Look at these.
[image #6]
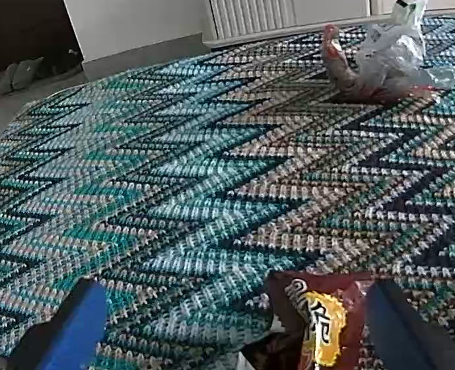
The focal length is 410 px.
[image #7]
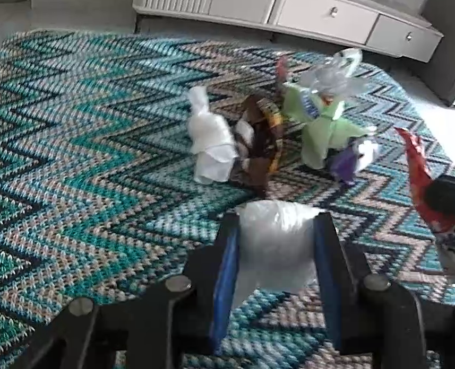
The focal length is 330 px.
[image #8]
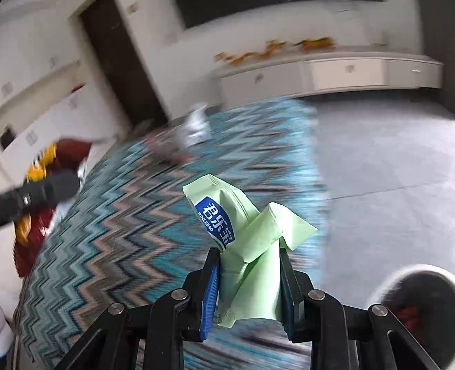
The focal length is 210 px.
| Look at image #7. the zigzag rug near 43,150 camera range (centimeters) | 23 |
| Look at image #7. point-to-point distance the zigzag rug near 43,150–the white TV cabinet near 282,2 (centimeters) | 142 |
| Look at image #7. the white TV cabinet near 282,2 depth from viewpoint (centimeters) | 132 |
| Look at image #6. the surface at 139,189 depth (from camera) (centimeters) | 27 |
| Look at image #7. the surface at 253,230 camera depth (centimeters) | 11 |
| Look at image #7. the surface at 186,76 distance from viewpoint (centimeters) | 33 |
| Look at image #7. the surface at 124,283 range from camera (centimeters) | 18 |
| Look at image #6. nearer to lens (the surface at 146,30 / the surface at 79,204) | surface at 79,204 |
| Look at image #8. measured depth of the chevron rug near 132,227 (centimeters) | 27 |
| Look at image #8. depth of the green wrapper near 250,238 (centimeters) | 10 |
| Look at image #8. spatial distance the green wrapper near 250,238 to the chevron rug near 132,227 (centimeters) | 23 |
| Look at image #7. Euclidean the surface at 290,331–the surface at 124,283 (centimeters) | 10 |
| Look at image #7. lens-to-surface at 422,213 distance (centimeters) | 16 |
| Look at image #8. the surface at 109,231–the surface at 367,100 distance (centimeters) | 169 |
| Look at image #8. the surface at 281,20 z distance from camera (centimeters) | 116 |
